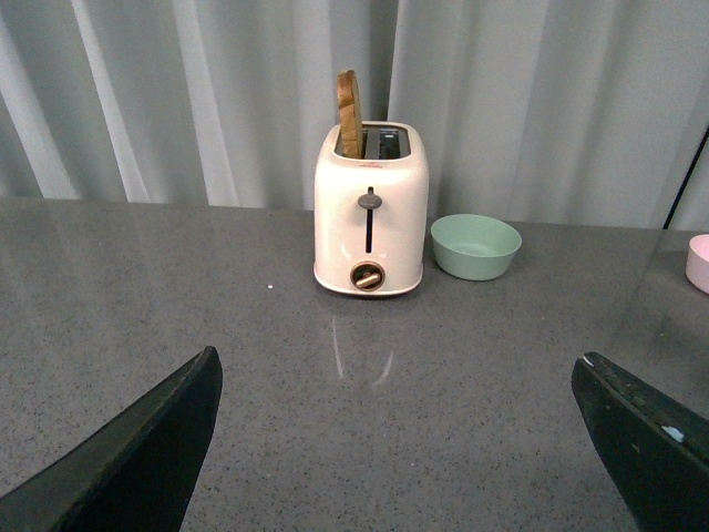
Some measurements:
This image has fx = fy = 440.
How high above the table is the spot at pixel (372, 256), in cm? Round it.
About 7 cm.
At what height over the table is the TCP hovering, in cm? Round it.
About 24 cm.
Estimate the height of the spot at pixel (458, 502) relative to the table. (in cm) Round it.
About 0 cm.
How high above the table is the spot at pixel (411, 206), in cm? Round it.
About 13 cm.
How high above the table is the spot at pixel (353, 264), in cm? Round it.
About 6 cm.
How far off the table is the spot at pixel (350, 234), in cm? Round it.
About 10 cm.
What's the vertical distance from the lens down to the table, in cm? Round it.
About 31 cm.
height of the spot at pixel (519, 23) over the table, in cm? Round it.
About 30 cm.
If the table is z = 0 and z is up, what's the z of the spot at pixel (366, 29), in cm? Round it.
About 29 cm.
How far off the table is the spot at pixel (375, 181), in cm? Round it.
About 16 cm.
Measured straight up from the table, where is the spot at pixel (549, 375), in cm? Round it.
About 0 cm.
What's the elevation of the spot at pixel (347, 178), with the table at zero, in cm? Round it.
About 16 cm.
